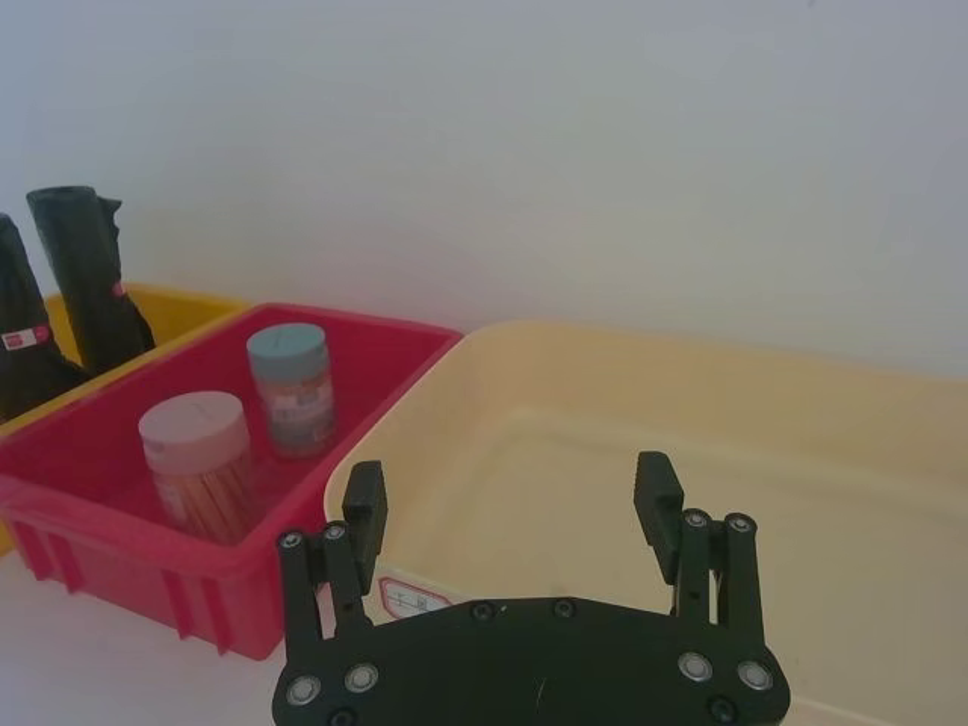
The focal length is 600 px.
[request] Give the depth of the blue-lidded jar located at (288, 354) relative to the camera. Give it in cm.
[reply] The range from the camera to the blue-lidded jar located at (288, 354) is 36.0 cm.
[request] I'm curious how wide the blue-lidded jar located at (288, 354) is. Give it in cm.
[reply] The real width of the blue-lidded jar located at (288, 354) is roughly 4.3 cm.
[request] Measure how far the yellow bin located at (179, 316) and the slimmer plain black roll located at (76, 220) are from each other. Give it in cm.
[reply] The actual distance between the yellow bin located at (179, 316) and the slimmer plain black roll located at (76, 220) is close to 11.6 cm.
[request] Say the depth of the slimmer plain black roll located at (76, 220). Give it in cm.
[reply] From the viewpoint of this photo, the slimmer plain black roll located at (76, 220) is 38.7 cm away.
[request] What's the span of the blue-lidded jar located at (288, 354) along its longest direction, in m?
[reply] In real life, the blue-lidded jar located at (288, 354) is about 0.088 m long.
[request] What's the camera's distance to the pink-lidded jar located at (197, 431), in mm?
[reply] The distance between the lens and the pink-lidded jar located at (197, 431) is 286 mm.
